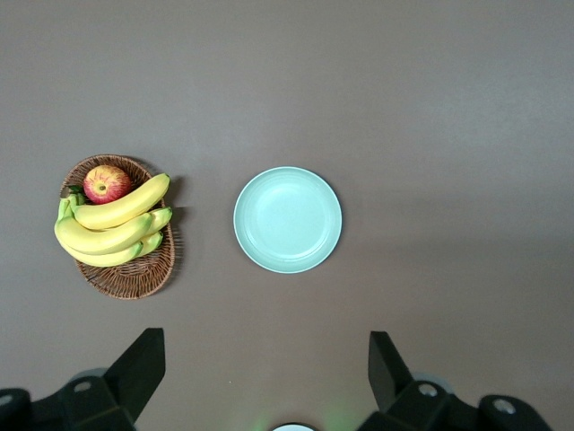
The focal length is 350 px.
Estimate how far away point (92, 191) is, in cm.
60.2
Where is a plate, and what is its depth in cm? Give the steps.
Position in the image: (288, 219)
Edges: (233, 219), (341, 219)
Size in pixels = 341 - 233 = 108 px
True size ~ 19.9 cm
Distance = focal length * true size / size in pixels = 350 * 19.9 / 108 = 64.5 cm
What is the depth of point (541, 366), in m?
0.68
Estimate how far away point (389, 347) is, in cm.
13.3
